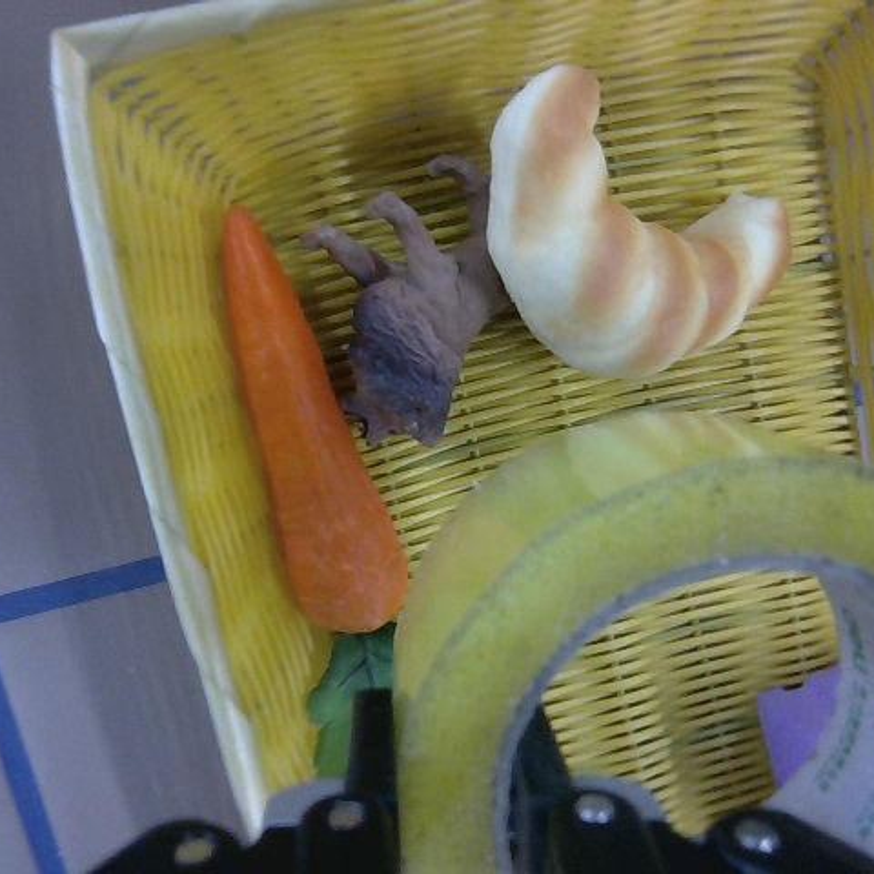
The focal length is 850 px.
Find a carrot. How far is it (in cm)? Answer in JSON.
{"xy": [345, 556], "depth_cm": 26.7}
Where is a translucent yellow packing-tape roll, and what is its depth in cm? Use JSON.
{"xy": [619, 510], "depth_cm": 12.5}
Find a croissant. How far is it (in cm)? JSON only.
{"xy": [619, 292], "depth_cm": 24.7}
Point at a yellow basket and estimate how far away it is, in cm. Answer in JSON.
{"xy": [292, 110], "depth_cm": 26.5}
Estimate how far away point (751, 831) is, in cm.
10.5
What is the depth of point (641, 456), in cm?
13.3
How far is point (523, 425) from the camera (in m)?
0.309
